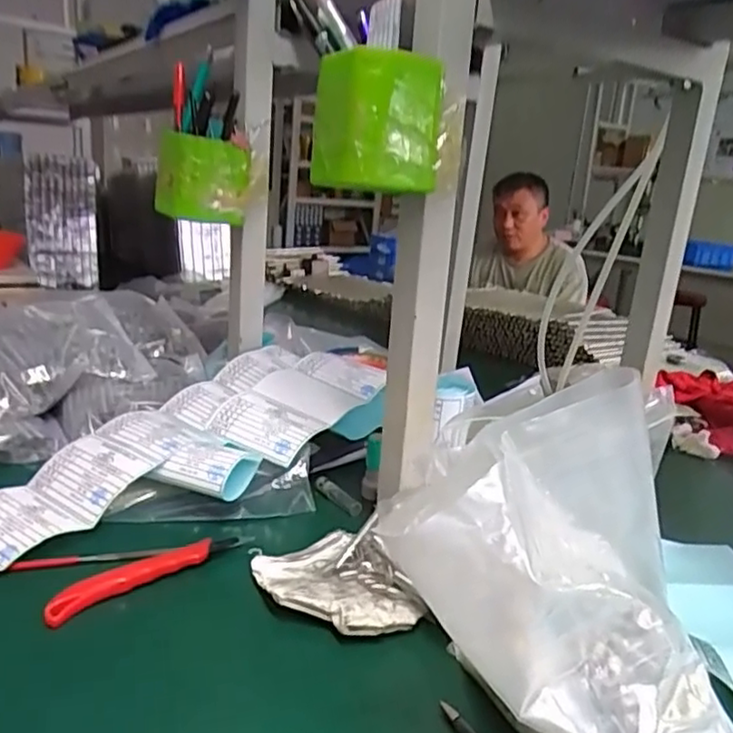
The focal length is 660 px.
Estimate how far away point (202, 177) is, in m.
0.636
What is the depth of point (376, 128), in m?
0.411
